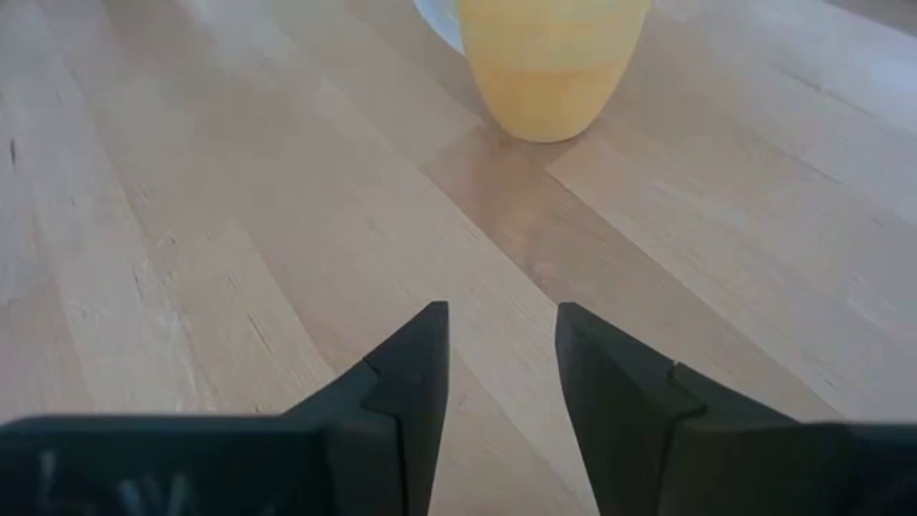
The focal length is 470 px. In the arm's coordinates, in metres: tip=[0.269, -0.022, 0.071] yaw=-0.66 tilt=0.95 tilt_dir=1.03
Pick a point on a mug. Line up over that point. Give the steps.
Mug: at (552, 59)
Where the gripper would land: (522, 425)
Offset right in the picture ≈ 0.023 m
Offset up in the picture ≈ 0.130 m
Picture right, in the arm's axes = (cos(yaw), sin(yaw)) = (cos(-0.66), sin(-0.66)) = (0.790, -0.613)
Picture up, in the arm's axes = (-sin(yaw), cos(yaw)) = (0.613, 0.790)
Move = offset right × picture right + offset up × picture up = 0.023 × (0.790, -0.613) + 0.130 × (0.613, 0.790) = (0.098, 0.089) m
New position = tip + move = (0.269, -0.022) + (0.098, 0.089) = (0.367, 0.067) m
Distance to move = √(0.098² + 0.089²) = 0.132 m
Lined up to begin with (within 0.02 m)? 0.132 ≥ 0.02, so no
